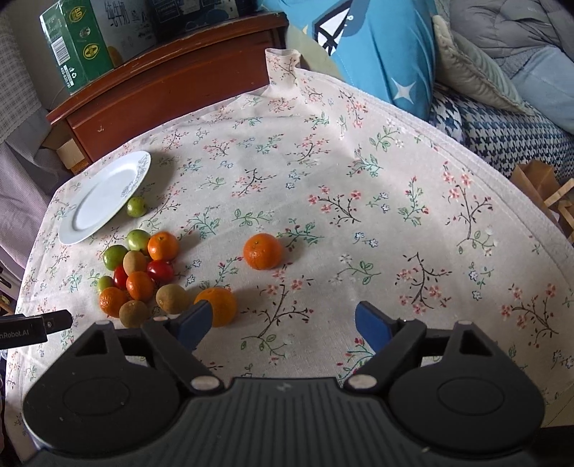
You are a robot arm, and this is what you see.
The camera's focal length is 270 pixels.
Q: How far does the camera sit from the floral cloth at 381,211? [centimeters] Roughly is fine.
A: Roughly 26cm from the viewpoint.
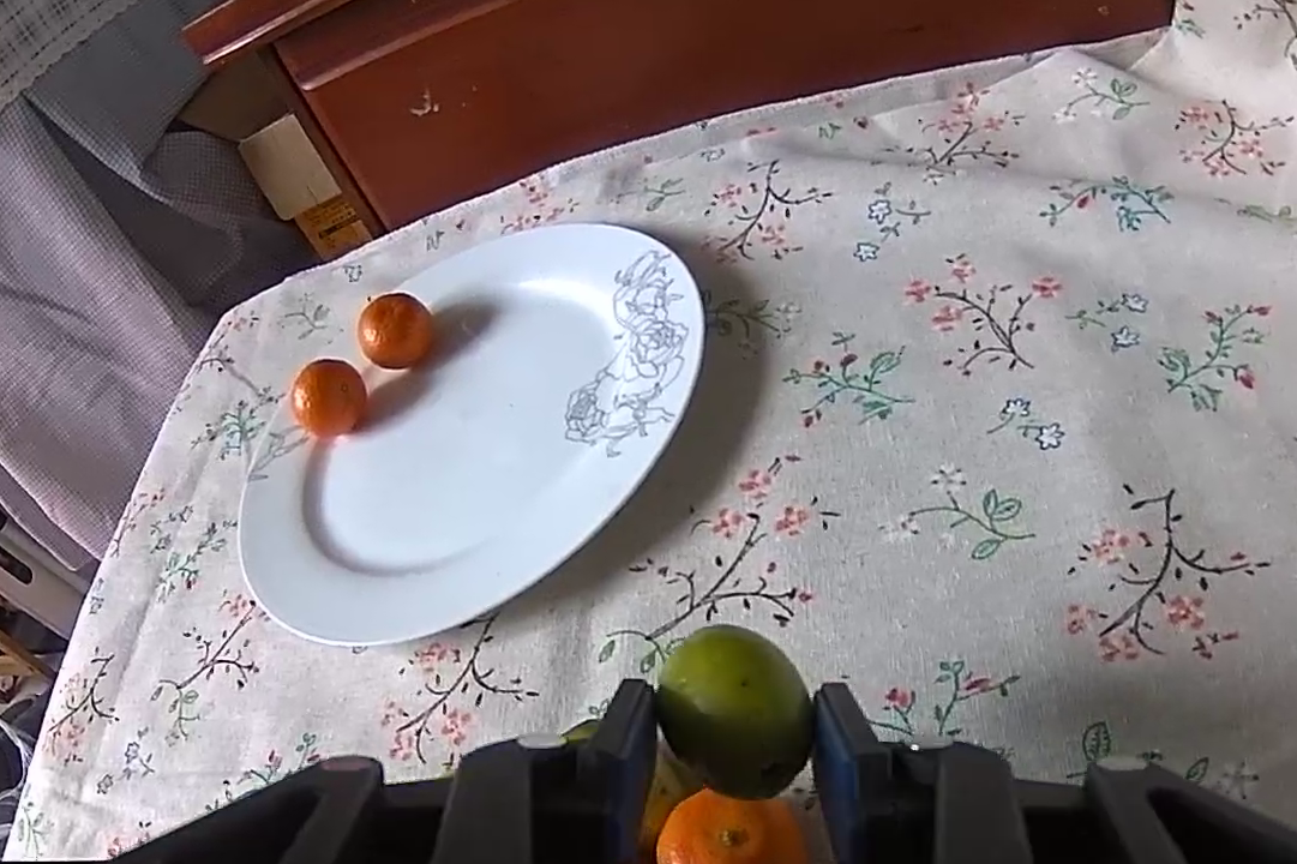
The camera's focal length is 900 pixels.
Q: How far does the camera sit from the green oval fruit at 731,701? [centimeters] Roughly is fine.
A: Roughly 14cm from the viewpoint.
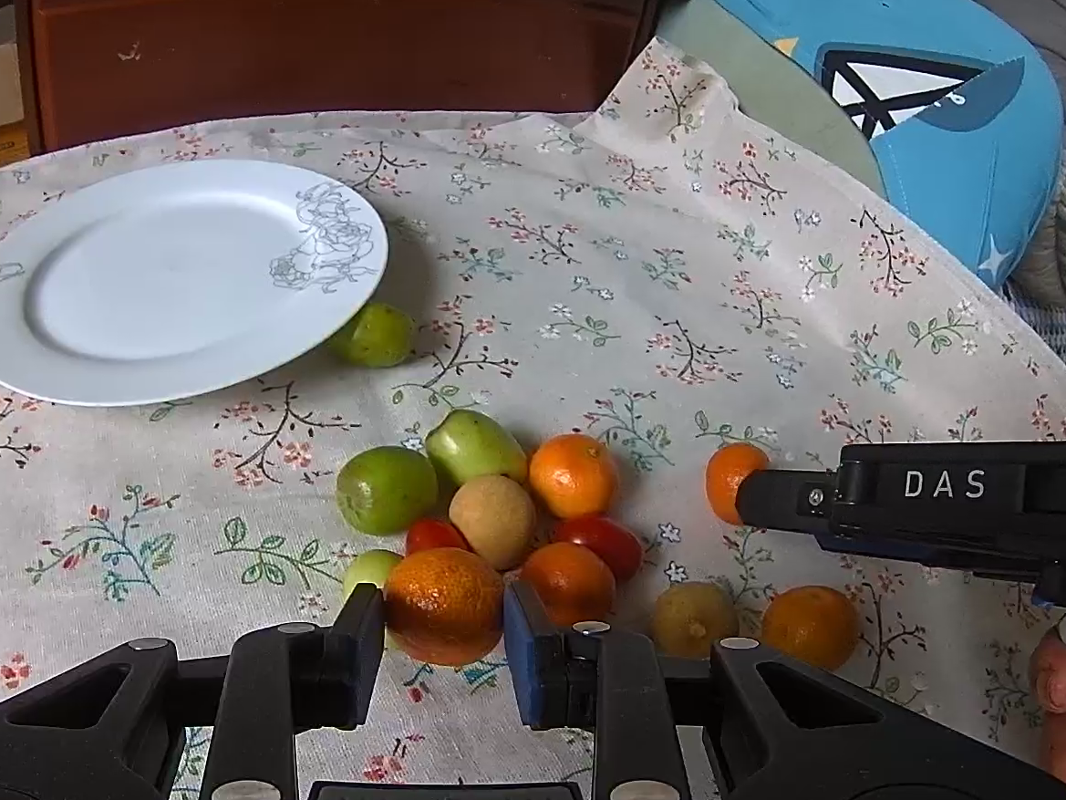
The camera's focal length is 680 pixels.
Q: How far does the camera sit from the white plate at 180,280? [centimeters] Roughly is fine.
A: Roughly 30cm from the viewpoint.
